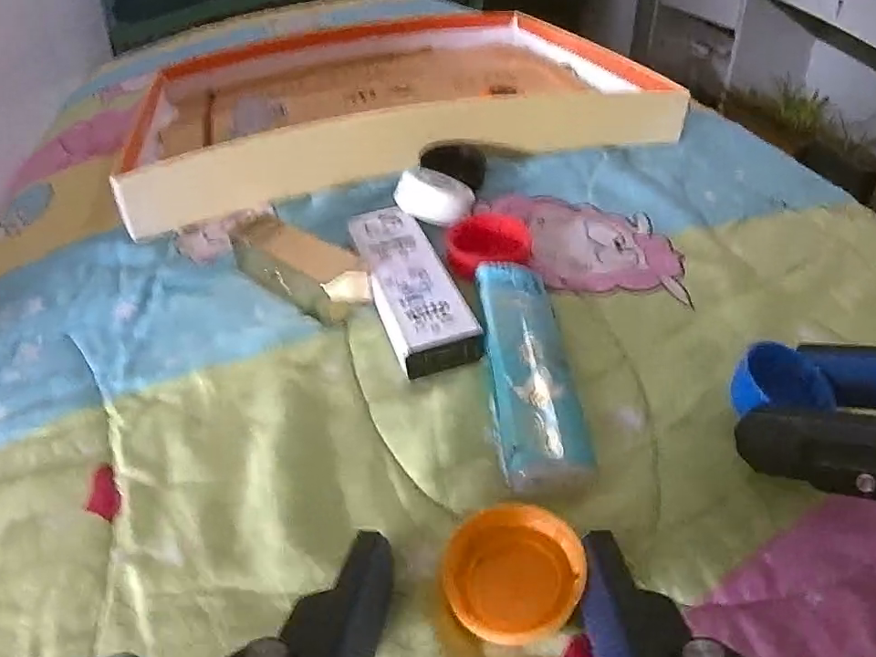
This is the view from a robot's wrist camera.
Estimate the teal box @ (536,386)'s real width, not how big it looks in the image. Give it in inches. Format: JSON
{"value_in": 0.9}

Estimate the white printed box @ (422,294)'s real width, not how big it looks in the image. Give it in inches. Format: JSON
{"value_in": 1.0}

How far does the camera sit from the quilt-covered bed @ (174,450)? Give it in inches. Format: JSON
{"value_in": 5.5}

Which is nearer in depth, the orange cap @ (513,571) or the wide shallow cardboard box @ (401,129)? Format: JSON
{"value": "orange cap"}

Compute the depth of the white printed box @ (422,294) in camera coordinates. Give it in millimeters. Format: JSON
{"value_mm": 170}

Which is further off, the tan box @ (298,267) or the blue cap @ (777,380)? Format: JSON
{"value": "tan box"}

